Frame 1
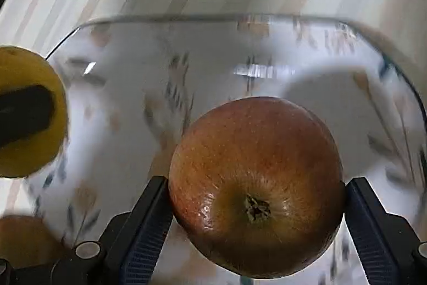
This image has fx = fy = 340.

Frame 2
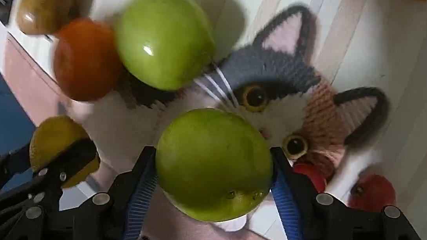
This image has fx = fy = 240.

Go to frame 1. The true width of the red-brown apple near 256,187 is 5cm.
